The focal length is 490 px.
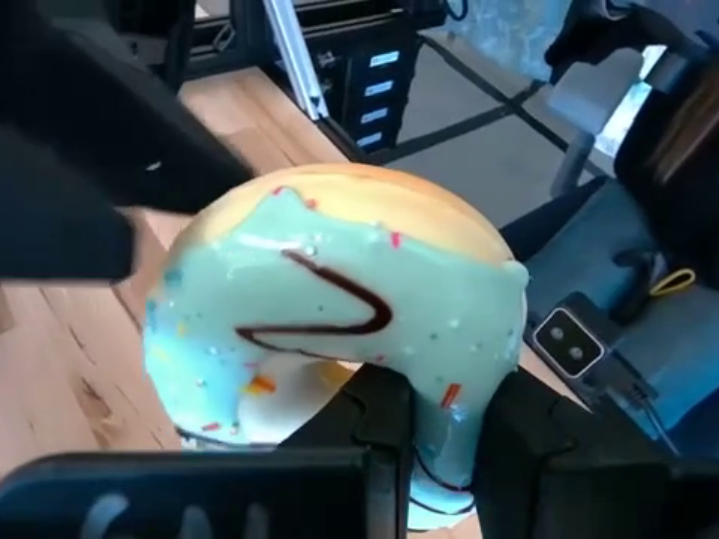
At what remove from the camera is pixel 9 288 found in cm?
34.5

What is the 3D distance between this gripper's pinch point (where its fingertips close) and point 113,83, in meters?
0.094

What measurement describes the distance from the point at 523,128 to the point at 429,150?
1.818 ft

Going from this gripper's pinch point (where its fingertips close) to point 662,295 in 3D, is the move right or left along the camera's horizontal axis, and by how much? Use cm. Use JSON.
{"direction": "right", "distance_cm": 43.3}

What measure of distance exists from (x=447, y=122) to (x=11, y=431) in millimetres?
2126

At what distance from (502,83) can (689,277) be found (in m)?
2.075

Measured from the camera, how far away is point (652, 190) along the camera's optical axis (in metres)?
0.690

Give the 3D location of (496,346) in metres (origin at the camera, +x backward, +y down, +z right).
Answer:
(-0.082, 0.013, 0.024)

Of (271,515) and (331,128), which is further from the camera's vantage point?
(331,128)

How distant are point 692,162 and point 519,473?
2.382 feet

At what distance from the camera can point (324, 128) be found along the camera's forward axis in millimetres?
500

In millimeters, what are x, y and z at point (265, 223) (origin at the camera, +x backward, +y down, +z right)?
(-83, -8, -15)

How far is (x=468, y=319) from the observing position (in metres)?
0.081

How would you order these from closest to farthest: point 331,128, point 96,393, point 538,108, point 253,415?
point 253,415 → point 96,393 → point 331,128 → point 538,108

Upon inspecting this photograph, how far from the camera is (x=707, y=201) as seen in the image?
2.034 ft

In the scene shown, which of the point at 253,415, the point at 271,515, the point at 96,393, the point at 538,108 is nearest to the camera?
the point at 271,515

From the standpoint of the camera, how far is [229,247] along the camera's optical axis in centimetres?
8.4

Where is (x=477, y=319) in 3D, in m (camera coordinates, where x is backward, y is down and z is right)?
(-0.081, 0.009, 0.020)

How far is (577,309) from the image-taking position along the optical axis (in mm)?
326

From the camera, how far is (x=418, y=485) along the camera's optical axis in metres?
0.093

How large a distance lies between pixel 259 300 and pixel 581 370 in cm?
30.5

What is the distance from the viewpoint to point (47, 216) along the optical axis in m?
0.079

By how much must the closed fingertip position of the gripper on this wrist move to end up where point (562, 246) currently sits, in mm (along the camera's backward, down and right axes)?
(-707, -60, 333)

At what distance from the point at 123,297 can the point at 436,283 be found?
0.323 m

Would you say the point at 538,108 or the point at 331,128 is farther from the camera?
the point at 538,108

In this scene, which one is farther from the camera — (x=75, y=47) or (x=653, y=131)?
(x=653, y=131)

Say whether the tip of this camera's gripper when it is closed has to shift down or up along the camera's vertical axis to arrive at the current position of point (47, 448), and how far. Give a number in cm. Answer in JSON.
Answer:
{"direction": "down", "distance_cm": 8.1}
